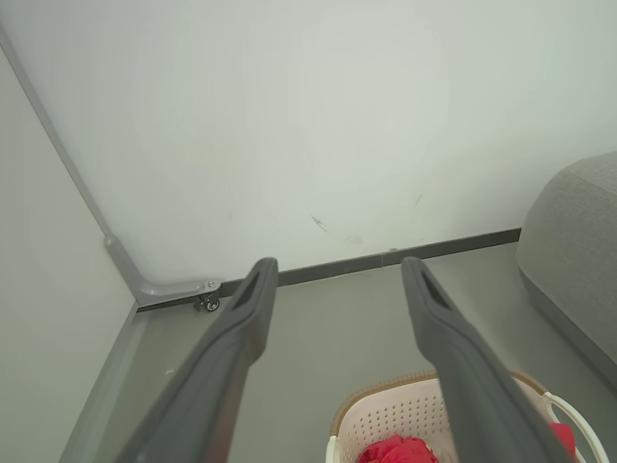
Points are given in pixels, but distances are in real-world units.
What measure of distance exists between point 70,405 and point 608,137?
135.6 cm

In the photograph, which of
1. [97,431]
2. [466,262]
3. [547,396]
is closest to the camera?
[547,396]

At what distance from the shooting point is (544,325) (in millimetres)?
626

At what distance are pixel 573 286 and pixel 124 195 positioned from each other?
924 millimetres

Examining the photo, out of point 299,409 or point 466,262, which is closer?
point 299,409

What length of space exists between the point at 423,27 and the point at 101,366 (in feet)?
3.09

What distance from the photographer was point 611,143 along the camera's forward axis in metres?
0.74

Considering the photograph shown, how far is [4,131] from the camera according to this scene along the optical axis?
0.56 meters

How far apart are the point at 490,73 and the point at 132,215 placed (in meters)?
0.88

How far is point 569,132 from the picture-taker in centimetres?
72.6

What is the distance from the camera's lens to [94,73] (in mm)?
620

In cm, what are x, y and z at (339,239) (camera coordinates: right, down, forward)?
(8.5, 2.2, 85.5)

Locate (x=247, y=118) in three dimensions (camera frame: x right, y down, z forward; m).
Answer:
(-0.130, -0.239, 0.678)

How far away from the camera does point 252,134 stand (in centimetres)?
69.5

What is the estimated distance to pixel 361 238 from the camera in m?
0.86

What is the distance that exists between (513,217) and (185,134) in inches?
35.07

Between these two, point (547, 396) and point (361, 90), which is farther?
point (361, 90)

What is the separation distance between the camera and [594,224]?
43.9 cm

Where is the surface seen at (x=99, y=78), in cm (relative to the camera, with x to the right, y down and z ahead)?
(-40.1, -29.5, 62.5)

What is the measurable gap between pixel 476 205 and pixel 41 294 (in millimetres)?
971

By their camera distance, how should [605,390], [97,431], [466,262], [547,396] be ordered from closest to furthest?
[547,396] → [605,390] → [97,431] → [466,262]

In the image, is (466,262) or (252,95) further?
(466,262)

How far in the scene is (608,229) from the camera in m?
0.41
